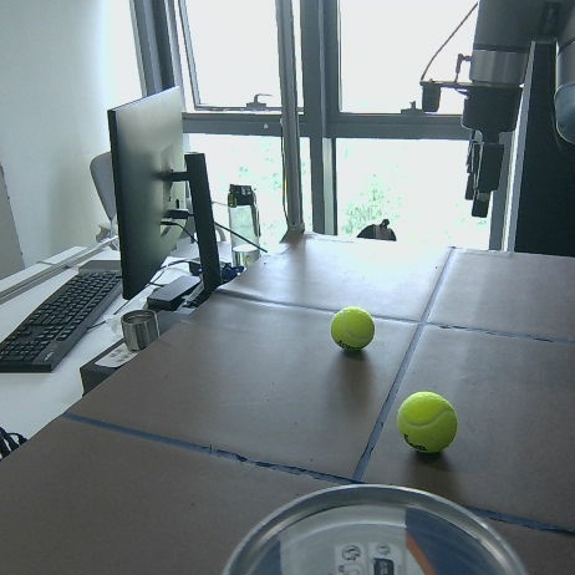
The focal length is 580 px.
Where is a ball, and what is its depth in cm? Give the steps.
Position in the image: (426, 413)
Opposite edges: (405, 399), (449, 443)
Size in pixels = sqrt((449 - 405)**2 + (443 - 399)**2) = 62 px
Physical size ~ 6.7 cm
Depth = focal length * physical size / size in pixels = 580 * 6.7 / 62 = 62.7 cm
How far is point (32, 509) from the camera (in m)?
0.595
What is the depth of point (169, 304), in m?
1.246
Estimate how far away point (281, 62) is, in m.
1.299
